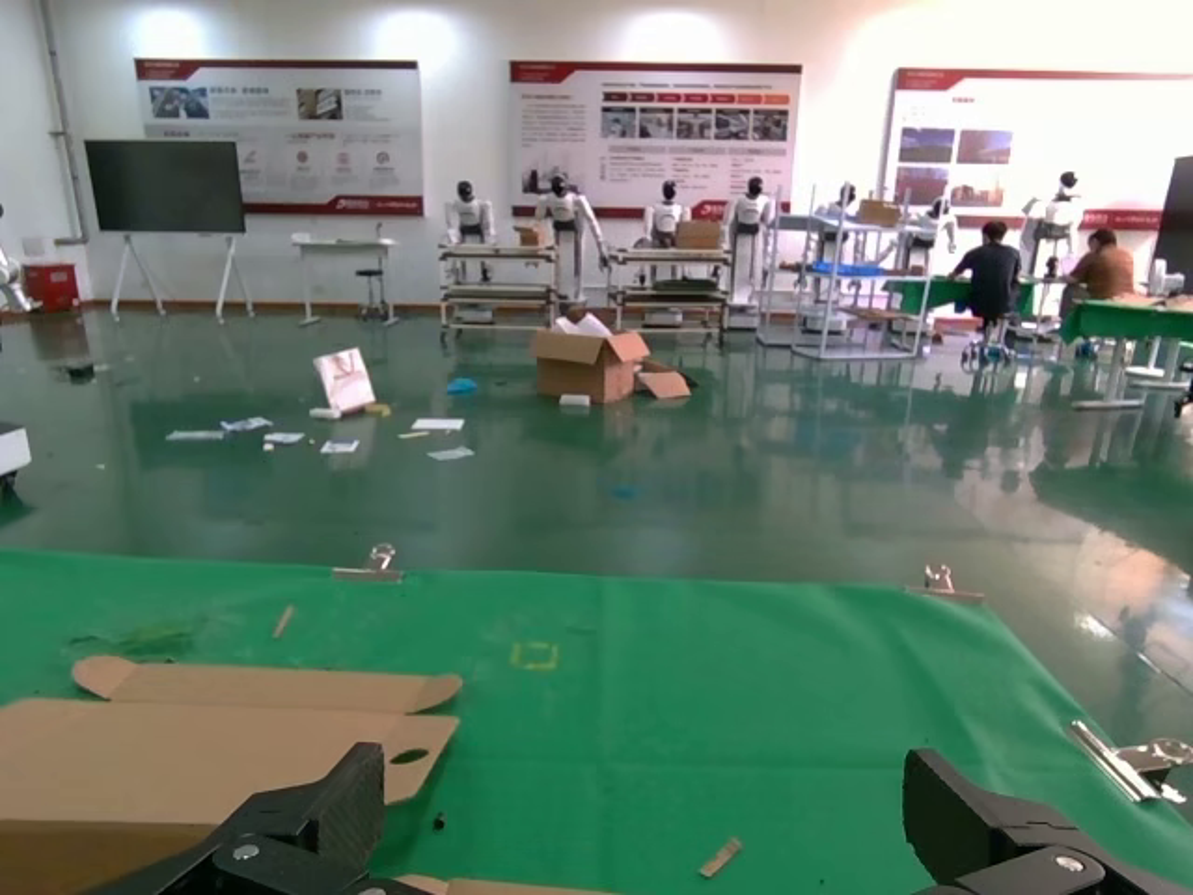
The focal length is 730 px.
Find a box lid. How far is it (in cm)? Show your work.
Pixel: (114, 679)
Endpoints: (73, 676), (452, 697)
Span in pixels = sqrt((452 - 73)^2 + (697 - 676)^2) = 380 px
True span: about 29.8 cm
Depth = focal length * true span / span in pixels = 730 * 29.8 / 380 = 57.2 cm
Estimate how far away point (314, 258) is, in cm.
660.4
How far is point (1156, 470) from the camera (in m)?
3.890
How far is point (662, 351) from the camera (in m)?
6.174
